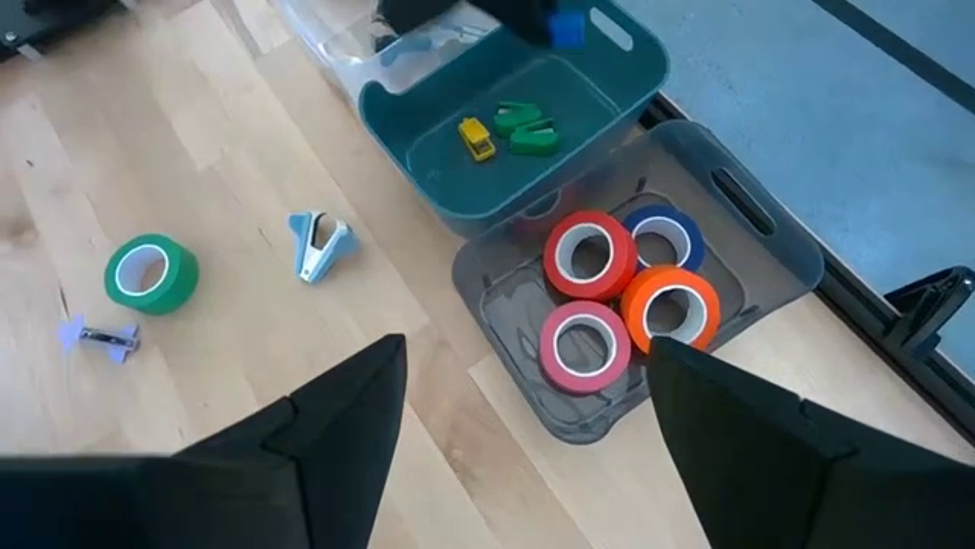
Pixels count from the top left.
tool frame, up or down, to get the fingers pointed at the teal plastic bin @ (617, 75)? Up.
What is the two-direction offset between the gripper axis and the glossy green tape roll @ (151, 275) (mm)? Left 282 millimeters; down 86 millimeters.
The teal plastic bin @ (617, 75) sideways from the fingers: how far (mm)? Right 95 millimeters.
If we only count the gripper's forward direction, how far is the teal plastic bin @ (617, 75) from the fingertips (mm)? ~337 millimeters.
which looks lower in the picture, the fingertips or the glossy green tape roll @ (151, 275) The fingertips.
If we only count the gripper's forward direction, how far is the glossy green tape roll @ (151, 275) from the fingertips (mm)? ~274 millimeters.
